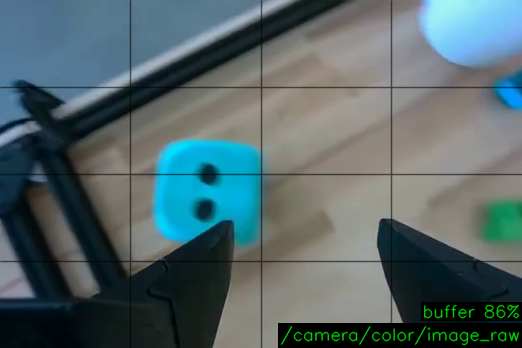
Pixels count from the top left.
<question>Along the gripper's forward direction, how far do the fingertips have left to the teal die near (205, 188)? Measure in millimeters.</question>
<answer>~126 mm</answer>
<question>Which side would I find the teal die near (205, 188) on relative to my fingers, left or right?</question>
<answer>left</answer>
